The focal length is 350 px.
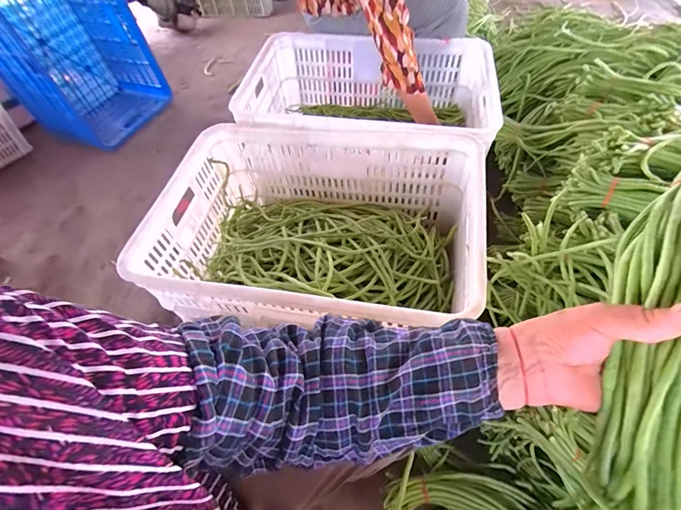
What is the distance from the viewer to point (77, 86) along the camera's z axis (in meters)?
1.431

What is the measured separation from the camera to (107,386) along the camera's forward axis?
16.6 cm

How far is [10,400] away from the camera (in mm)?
134

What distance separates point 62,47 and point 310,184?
1187 mm

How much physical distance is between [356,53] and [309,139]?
1.413ft

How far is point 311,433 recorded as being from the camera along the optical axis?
26.5 centimetres

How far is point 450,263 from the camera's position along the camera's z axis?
78.8 centimetres

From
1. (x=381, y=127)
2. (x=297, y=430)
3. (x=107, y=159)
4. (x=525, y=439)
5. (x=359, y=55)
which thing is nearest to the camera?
(x=297, y=430)

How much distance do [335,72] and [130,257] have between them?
2.677 feet

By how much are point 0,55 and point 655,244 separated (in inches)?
65.39

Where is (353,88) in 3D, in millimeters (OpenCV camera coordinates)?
(41, -523, 1100)

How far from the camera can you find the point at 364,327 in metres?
0.314

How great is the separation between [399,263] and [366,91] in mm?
631

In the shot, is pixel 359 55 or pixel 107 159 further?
pixel 107 159

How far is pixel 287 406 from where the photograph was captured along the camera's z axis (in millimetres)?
269

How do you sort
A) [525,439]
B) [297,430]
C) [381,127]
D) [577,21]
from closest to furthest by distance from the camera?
[297,430]
[525,439]
[381,127]
[577,21]

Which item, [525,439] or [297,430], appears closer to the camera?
[297,430]

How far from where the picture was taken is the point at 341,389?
0.268 m

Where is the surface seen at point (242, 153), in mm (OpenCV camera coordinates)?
(-239, -246, 851)

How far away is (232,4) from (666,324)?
246.8 cm

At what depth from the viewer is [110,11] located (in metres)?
1.268

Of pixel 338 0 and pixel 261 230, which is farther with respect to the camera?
pixel 338 0

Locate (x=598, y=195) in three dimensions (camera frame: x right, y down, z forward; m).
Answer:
(0.399, -0.092, 0.542)
